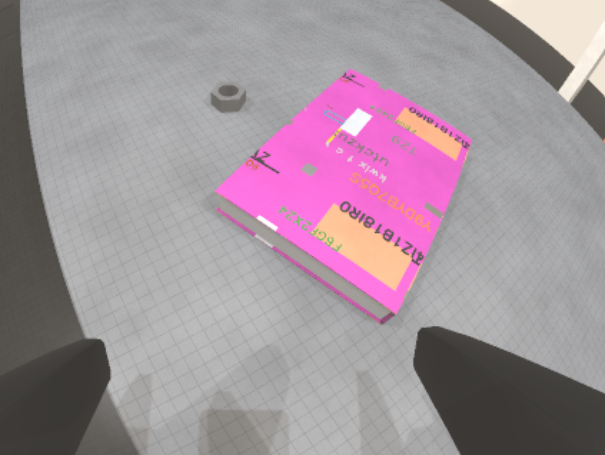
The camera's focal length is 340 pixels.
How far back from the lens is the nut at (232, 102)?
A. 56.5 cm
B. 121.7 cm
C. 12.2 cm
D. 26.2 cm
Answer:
D
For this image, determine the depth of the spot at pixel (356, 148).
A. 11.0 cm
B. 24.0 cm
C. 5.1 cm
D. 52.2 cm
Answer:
B
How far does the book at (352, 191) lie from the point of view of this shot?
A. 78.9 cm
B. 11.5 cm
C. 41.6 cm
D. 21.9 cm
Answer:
D
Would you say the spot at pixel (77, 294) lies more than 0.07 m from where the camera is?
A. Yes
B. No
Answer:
A
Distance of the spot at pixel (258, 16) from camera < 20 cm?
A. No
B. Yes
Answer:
A
